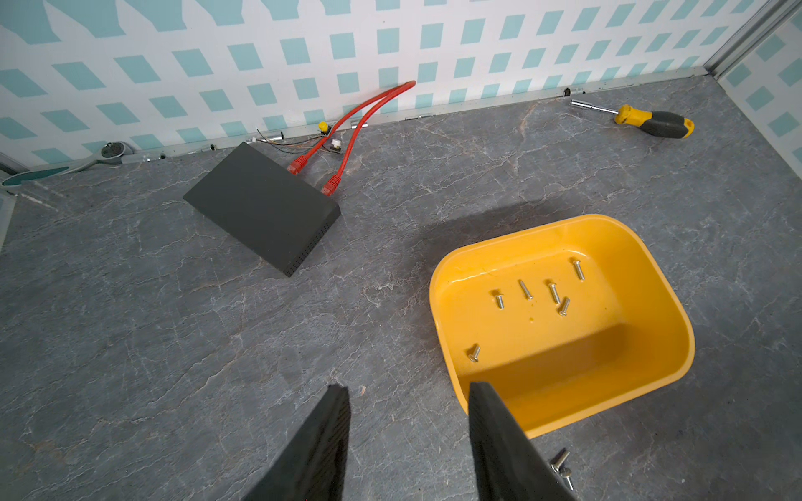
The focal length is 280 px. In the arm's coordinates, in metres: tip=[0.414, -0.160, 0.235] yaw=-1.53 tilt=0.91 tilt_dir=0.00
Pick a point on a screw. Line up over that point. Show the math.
Screw: at (564, 470)
Where the gripper would land: (393, 390)
Error right in the picture ≈ 0.166 m
Error up in the picture ≈ -0.067 m
Picture right, in the arm's axes = (cos(yaw), sin(yaw)) = (cos(-1.53), sin(-1.53)) = (0.041, -0.999)
Picture up, in the arm's axes = (-sin(yaw), cos(yaw)) = (0.999, 0.041)
Move = error right × picture right + error up × picture up = 0.166 × (0.041, -0.999) + (-0.067) × (0.999, 0.041) = (-0.060, -0.169) m
Target = tip + move = (0.414, -0.160) + (-0.060, -0.169) = (0.354, -0.329) m
Length of the move = √((-0.060)² + (-0.169)²) = 0.179 m
Lined up already (within 0.02 m)? 0.179 ≥ 0.02, so no
